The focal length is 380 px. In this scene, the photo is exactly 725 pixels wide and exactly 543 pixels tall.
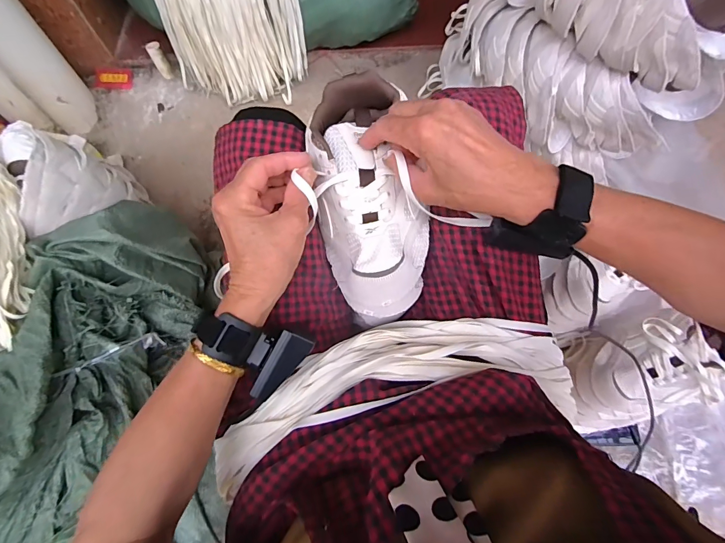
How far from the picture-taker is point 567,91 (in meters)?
0.643

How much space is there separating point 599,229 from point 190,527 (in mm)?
652

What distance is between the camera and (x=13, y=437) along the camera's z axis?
0.498 metres

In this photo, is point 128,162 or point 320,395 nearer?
point 320,395

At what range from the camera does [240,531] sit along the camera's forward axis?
0.989ft

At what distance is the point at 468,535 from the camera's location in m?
0.211

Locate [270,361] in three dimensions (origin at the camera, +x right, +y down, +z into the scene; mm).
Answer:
(-78, 77, 328)

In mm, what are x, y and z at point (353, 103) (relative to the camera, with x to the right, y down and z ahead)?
(-9, -169, 386)

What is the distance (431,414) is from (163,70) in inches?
39.24

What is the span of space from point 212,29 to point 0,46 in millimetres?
423

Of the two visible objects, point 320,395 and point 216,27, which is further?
point 216,27

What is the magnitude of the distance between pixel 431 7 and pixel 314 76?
1.144 ft

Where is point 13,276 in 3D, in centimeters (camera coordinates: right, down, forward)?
(-50.9, 0.7, 55.7)

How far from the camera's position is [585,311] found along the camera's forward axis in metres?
0.654

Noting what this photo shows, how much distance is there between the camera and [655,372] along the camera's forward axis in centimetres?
58.8

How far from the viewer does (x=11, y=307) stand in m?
0.554

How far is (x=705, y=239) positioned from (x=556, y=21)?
19.88 inches

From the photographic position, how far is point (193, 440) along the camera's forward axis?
0.955 feet

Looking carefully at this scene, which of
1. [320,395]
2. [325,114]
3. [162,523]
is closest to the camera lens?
[162,523]

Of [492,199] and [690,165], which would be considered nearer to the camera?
[492,199]

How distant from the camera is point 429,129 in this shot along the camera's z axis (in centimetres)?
28.4

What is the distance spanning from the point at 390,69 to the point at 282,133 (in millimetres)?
644

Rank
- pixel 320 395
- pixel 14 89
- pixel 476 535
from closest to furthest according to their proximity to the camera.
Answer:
pixel 476 535
pixel 320 395
pixel 14 89
